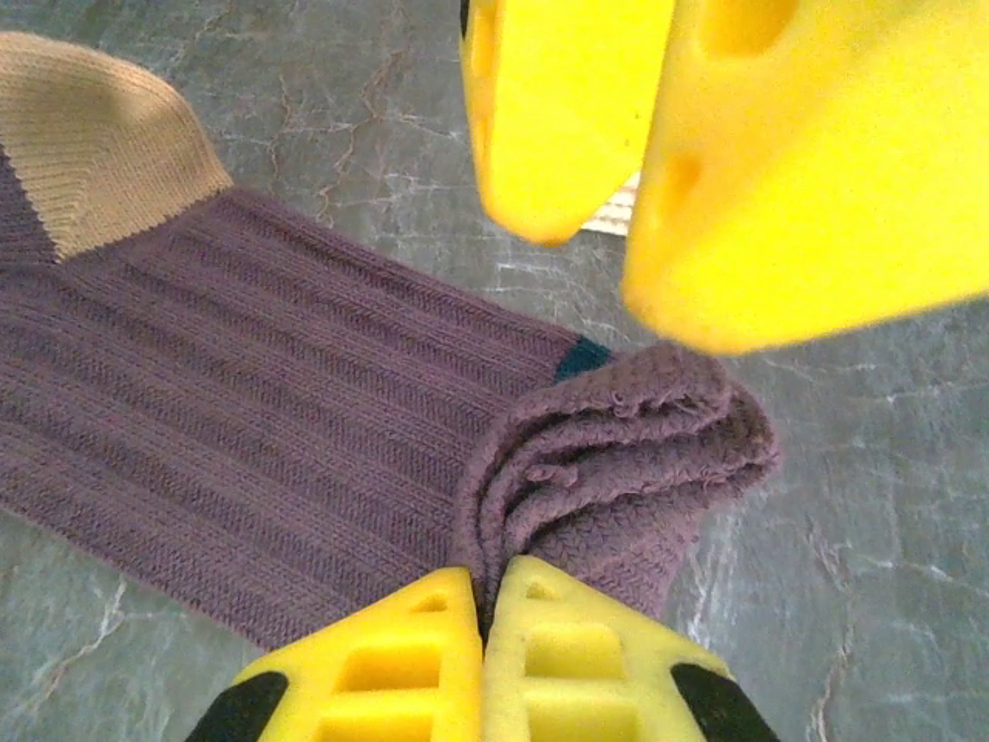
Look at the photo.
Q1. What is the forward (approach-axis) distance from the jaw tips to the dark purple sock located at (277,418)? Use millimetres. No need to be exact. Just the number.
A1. 37

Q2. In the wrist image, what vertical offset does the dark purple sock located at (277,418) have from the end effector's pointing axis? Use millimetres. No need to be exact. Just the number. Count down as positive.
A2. -10

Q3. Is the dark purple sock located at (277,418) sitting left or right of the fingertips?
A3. left

